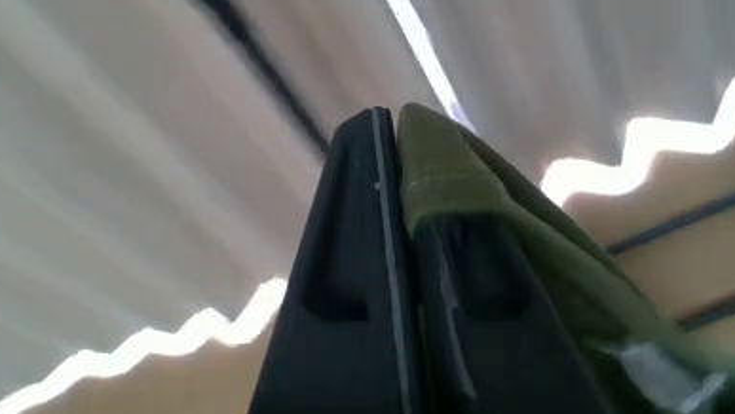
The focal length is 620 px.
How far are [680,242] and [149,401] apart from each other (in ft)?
3.541

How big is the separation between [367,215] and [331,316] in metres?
0.021

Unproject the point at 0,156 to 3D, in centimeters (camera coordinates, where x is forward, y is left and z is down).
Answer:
(91.3, 54.8, -7.5)

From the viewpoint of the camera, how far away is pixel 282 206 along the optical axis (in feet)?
3.593

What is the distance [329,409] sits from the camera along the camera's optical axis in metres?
0.075

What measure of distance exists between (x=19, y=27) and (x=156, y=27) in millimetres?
166

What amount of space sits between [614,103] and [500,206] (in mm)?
996

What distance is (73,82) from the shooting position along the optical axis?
0.832 metres

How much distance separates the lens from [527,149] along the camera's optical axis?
42.86 inches

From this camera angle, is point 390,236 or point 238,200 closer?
point 390,236

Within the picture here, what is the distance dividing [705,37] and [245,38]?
2.378 feet

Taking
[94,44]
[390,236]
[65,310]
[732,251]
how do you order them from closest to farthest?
1. [390,236]
2. [94,44]
3. [732,251]
4. [65,310]

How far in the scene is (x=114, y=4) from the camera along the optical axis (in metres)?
0.759

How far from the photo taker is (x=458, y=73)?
3.002 feet

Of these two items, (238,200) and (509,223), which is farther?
(238,200)

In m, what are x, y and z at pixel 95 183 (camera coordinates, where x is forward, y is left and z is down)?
(0.988, 0.435, -0.039)

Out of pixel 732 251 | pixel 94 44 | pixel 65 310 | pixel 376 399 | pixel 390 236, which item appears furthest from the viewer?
pixel 65 310

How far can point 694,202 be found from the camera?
1047mm

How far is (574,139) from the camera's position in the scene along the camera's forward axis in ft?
3.499

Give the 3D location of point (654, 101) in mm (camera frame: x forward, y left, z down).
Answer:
(1041, -473, -176)

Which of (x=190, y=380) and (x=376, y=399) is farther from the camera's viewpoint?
(x=190, y=380)

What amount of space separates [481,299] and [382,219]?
2.0cm

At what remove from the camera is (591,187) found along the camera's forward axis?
3.726 ft
